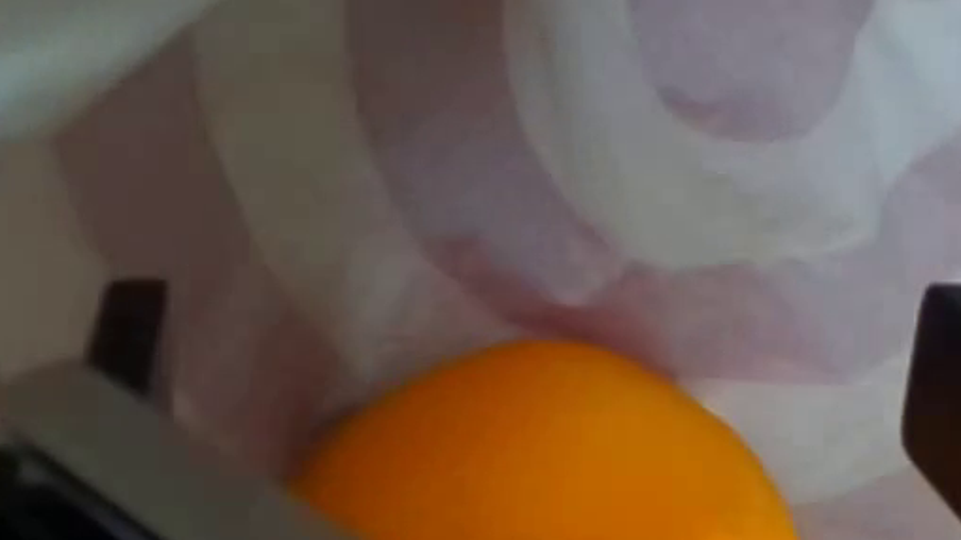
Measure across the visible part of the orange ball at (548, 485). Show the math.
Real span ~ 7.2 cm
Edge pixels: (291, 478), (780, 493)
Span in the image = sqrt((780 - 291)**2 + (493 - 478)**2) = 489 px
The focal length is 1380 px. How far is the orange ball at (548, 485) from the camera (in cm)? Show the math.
Distance from the camera = focal length * real span / span in the image = 1380 * 7.2 / 489 = 20.3 cm
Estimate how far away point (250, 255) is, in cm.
20.3
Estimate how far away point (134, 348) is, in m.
0.13
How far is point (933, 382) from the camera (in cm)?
15.8
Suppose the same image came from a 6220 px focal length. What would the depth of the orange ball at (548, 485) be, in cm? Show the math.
Distance from the camera = focal length * real span / span in the image = 6220 * 7.2 / 489 = 91.6 cm
